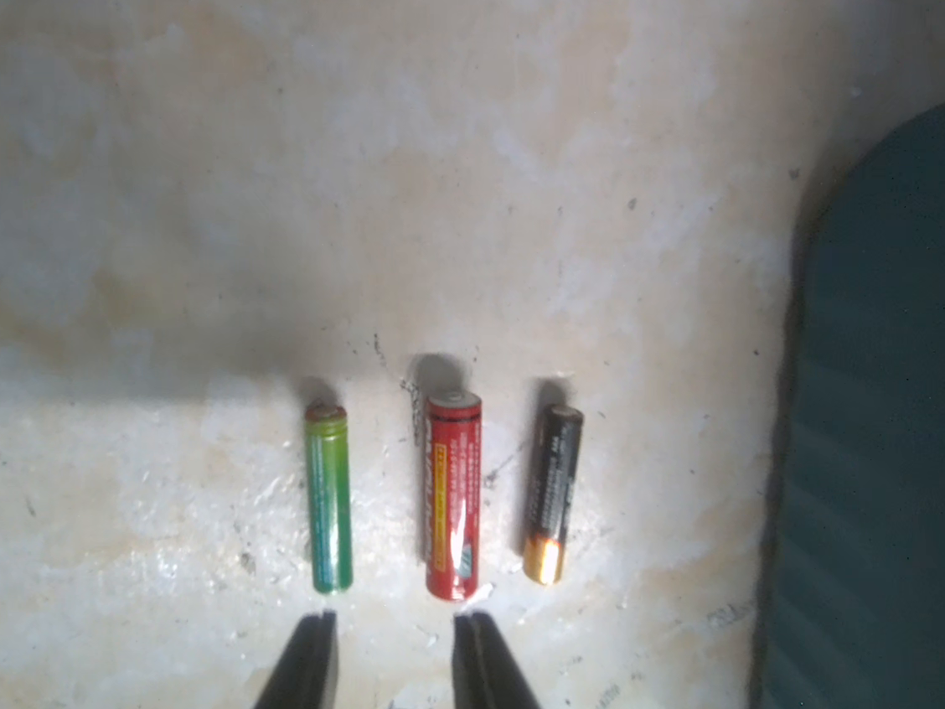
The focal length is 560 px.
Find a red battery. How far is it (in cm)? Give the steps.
Pixel: (449, 409)
Edge pixels: (452, 391), (452, 600)
Size in pixels = 600 − 391 = 209 px
Actual size ≈ 4.9 cm
Distance = focal length × actual size / size in pixels = 560 × 4.9 / 209 = 13.1 cm
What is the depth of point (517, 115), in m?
0.130
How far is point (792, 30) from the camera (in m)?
0.135
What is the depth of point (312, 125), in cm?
12.4
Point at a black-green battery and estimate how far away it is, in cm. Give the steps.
Pixel: (326, 416)
Edge pixels: (324, 404), (333, 592)
Size in pixels = √((333 − 324)² + (592 − 404)²) = 188 px
Actual size ≈ 4.4 cm
Distance = focal length × actual size / size in pixels = 560 × 4.4 / 188 = 13.1 cm
